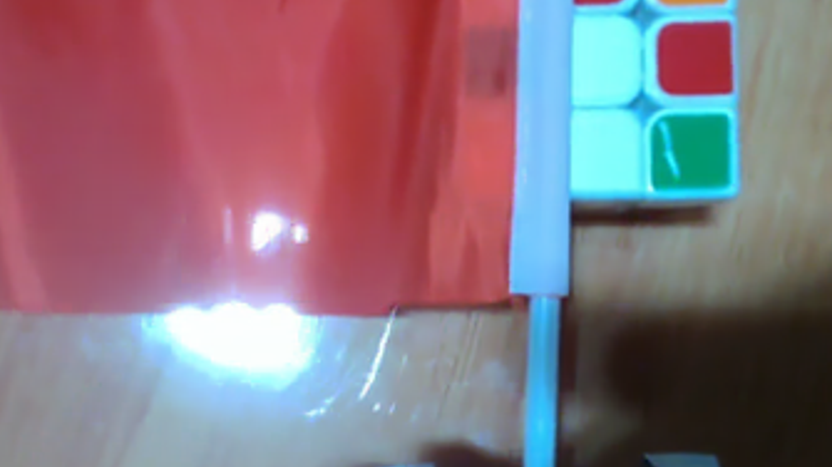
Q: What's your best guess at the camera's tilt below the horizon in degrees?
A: 86
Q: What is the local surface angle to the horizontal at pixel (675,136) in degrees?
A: 2
